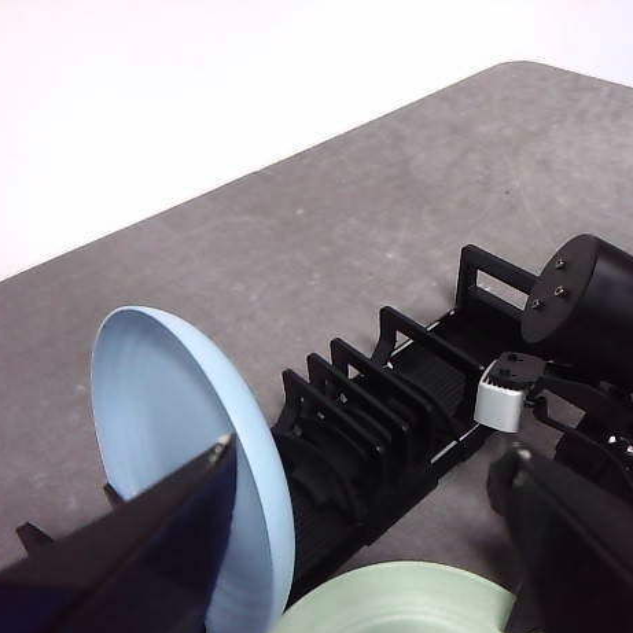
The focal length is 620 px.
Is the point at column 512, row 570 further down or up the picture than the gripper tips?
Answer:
down
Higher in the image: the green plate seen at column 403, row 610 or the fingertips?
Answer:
the fingertips
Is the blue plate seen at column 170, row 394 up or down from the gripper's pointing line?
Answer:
down
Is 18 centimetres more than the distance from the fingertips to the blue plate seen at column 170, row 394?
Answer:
no
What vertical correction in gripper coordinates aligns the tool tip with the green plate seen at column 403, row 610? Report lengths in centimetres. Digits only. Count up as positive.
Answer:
-22.8
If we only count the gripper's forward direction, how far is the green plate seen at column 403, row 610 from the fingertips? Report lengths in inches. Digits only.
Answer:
7.5
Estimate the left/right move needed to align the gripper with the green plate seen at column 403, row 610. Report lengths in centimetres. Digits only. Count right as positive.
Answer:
+2.1
